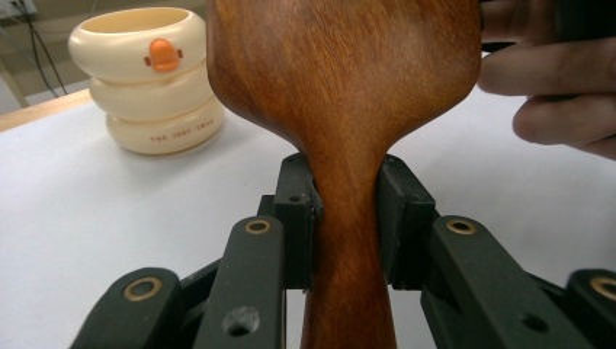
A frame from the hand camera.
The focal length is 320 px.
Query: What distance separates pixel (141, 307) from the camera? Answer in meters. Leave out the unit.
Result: 0.051
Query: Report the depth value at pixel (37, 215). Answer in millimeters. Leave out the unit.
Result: 223
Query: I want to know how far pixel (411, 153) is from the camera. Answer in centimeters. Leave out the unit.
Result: 26.9
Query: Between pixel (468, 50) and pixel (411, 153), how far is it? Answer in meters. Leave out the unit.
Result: 0.196
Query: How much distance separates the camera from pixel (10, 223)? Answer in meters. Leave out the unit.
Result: 0.218
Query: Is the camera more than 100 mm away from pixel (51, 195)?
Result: Yes.
